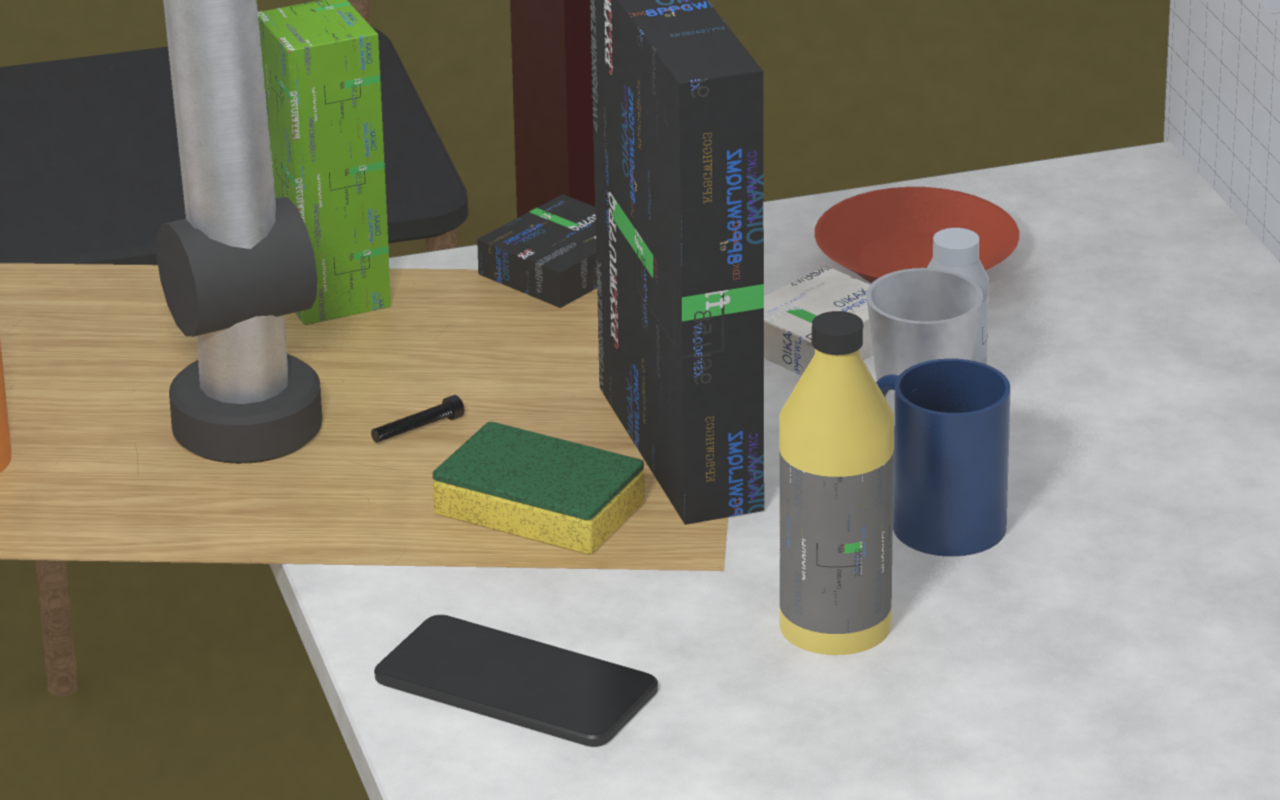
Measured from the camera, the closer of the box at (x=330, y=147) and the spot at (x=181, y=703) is the box at (x=330, y=147).
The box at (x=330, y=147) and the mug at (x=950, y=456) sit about 51 cm from each other.
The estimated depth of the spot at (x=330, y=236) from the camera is 303 cm.
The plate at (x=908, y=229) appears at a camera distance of 316 cm.
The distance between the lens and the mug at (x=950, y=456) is 275 cm.
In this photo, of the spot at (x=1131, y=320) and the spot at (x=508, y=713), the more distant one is the spot at (x=1131, y=320).
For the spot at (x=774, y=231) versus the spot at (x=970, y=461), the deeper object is the spot at (x=774, y=231).
